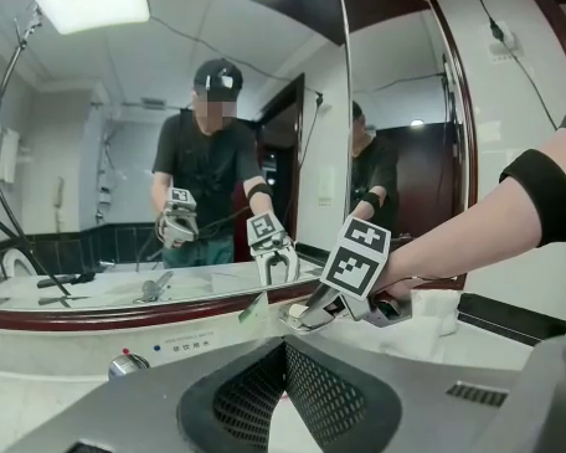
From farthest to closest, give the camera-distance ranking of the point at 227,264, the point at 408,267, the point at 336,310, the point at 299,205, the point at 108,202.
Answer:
the point at 108,202 > the point at 299,205 > the point at 227,264 > the point at 336,310 > the point at 408,267

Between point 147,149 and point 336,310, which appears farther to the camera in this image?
point 147,149

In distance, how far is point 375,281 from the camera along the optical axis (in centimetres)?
20.7

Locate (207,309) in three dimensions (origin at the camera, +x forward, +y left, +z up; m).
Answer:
(0.278, 0.124, -0.136)

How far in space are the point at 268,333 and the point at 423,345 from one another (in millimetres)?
293

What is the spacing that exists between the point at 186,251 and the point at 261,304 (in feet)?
2.282

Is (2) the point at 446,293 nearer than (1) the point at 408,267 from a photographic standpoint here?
No

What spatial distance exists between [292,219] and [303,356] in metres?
1.070

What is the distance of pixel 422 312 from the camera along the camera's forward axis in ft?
1.246

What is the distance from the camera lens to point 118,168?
5.277 feet

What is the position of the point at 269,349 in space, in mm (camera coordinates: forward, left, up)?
(86, 7, -64)

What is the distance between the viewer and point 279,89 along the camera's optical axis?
4.115 feet

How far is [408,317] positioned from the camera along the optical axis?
218mm

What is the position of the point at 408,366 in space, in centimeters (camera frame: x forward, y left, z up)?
(5.7, -5.4, -5.8)

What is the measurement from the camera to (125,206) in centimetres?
173.6

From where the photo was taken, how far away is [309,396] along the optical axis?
6.9cm

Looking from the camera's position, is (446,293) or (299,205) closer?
(446,293)

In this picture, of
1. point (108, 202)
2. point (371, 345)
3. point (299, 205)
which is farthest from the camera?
point (108, 202)

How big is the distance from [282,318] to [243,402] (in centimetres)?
28.4

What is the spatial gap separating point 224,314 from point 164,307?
98 millimetres

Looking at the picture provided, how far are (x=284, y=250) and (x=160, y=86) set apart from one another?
1898mm

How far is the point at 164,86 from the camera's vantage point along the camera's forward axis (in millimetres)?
1296

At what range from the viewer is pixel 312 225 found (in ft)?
3.269
